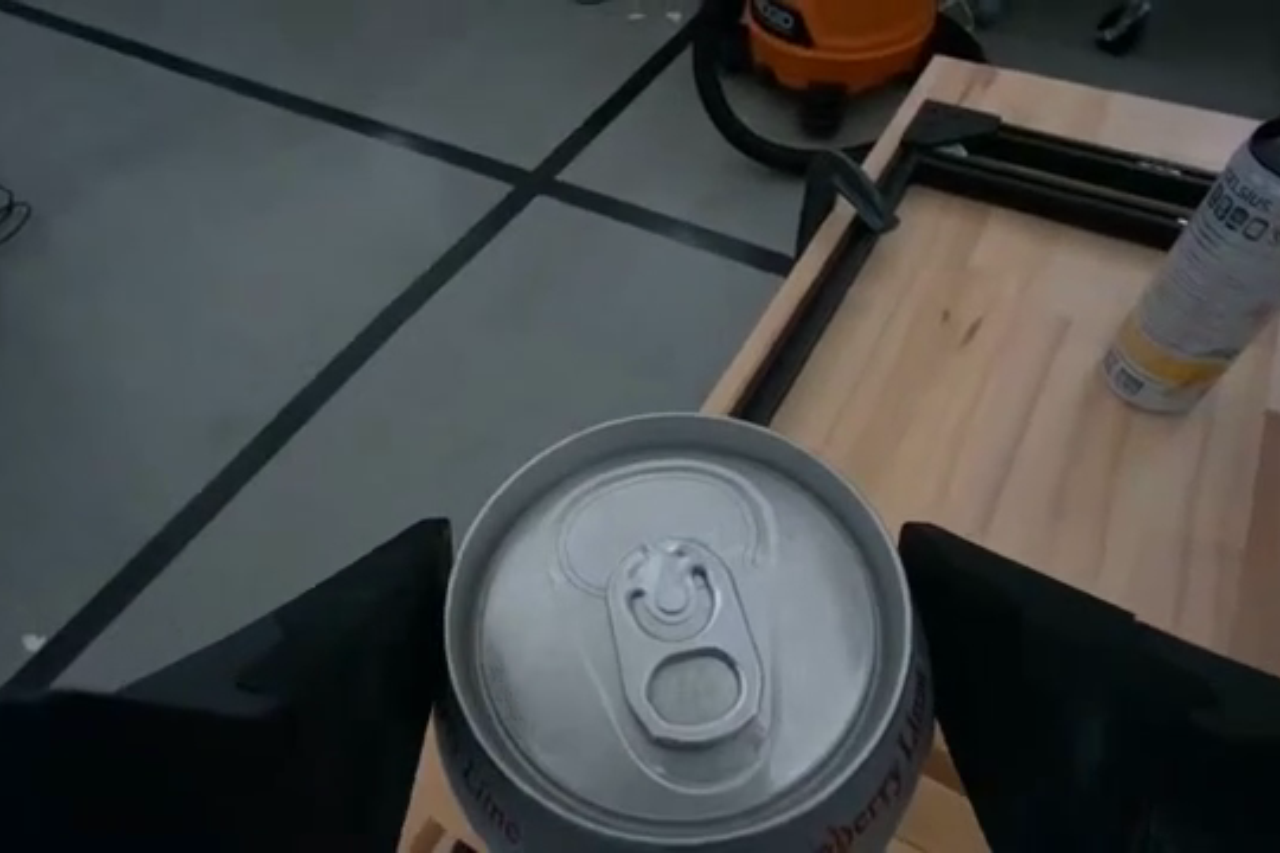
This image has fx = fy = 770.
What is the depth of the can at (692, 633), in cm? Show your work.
Real size ≈ 5.7 cm
Edges: (446, 633), (920, 633)
Apparent size = 920 − 446 = 474 px
Depth = focal length × real size / apparent size = 770 × 5.7 / 474 = 9.3 cm
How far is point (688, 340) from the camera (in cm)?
165.7
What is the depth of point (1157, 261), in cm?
51.7
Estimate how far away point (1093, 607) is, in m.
0.079
